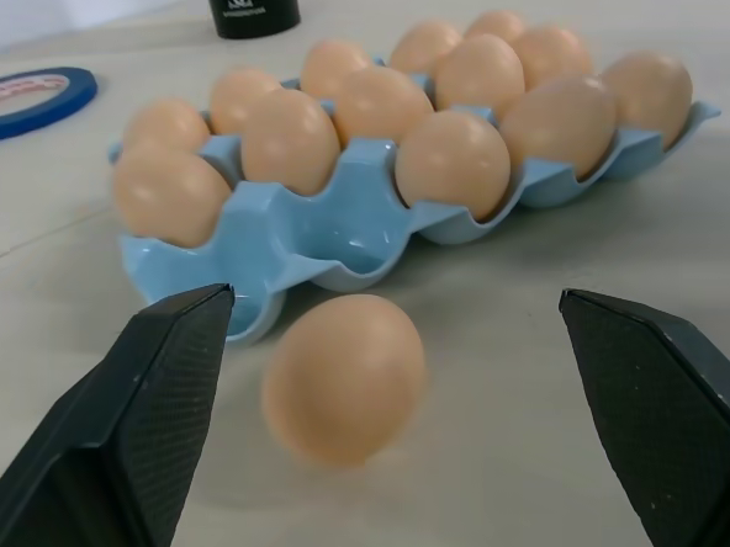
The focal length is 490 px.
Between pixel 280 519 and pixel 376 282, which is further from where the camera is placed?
pixel 376 282

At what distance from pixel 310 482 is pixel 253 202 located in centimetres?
9.3

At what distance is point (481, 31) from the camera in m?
0.240

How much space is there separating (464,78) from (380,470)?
0.167m

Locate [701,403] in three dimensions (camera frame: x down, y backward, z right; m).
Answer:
(0.017, -0.063, 0.044)

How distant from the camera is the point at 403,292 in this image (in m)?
0.173

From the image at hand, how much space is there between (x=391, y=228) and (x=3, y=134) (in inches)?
12.60

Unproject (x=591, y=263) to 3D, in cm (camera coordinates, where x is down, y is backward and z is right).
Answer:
(-0.4, -17.4, 8.1)

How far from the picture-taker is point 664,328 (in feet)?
0.239

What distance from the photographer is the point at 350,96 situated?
0.196 metres

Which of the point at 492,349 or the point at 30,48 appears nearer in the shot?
the point at 492,349

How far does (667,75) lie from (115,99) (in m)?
0.364

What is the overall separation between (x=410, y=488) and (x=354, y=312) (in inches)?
1.80

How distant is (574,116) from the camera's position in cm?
17.5

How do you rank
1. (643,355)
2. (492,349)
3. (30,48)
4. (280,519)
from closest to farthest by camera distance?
1. (643,355)
2. (280,519)
3. (492,349)
4. (30,48)

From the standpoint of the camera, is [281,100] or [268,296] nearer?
[268,296]

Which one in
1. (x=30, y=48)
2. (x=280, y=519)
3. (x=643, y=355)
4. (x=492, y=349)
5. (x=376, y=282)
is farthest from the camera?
(x=30, y=48)

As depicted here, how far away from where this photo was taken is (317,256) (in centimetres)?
17.1

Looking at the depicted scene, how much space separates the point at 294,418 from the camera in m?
0.115

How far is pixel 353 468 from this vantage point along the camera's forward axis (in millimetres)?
124

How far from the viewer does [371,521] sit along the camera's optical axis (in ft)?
0.375

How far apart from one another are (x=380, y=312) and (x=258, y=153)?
95mm

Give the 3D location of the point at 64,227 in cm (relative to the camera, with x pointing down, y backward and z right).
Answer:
(-2.3, -23.4, -14.7)
